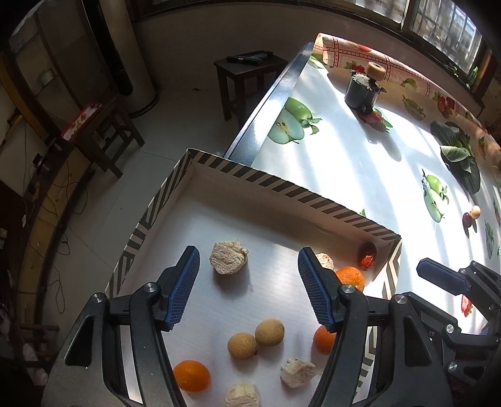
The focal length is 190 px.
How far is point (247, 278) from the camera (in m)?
0.159
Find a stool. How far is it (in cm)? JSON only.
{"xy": [247, 72], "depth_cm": 82.4}
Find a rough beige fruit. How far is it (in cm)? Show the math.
Pixel: (228, 258)
Opposite edges: (209, 257), (247, 257)
Apparent size = 247 - 209 = 38 px
Actual size ≈ 3.1 cm
Depth = focal length * actual size / apparent size = 190 * 3.1 / 38 = 15.5 cm
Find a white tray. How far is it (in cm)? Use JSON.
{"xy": [281, 185], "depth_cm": 16.3}
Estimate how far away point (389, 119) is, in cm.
26.7
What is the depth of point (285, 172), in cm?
20.8
